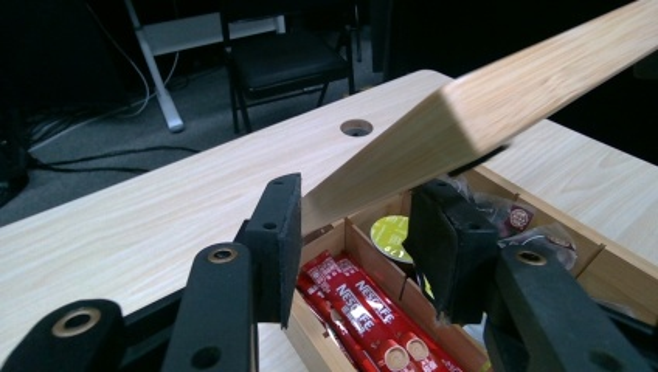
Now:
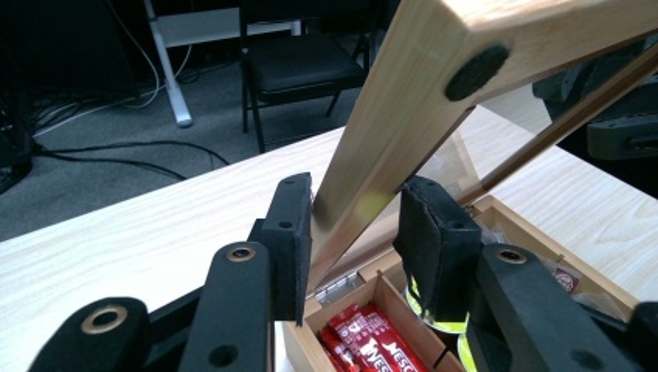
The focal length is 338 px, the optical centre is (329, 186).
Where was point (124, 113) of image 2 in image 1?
[117, 123]
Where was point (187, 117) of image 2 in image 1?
[178, 122]
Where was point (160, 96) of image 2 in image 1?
[151, 104]
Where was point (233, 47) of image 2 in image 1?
[219, 51]
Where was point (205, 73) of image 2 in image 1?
[194, 79]
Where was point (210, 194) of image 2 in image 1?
[194, 174]
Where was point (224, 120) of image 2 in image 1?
[215, 122]
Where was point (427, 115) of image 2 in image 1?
moved
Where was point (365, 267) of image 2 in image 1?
hidden
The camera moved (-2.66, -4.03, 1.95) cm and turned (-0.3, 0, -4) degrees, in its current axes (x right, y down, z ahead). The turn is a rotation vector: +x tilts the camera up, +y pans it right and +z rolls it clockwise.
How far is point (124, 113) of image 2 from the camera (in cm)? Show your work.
In image 1: (117, 123)
Lens distortion: small
Without the rotation = (117, 123) rotated by (0.3, 0, 4) degrees = (122, 107)
Disparity in y = 107 - 113 = -6 px, too small to triangulate
Estimated depth ≈ 169.7 cm
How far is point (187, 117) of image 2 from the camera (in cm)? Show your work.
In image 1: (178, 122)
Lens distortion: small
Without the rotation = (178, 122) rotated by (0.3, 0, 4) degrees = (183, 110)
Disparity in y = 110 - 117 = -7 px, too small to triangulate
Estimated depth ≈ 163.3 cm
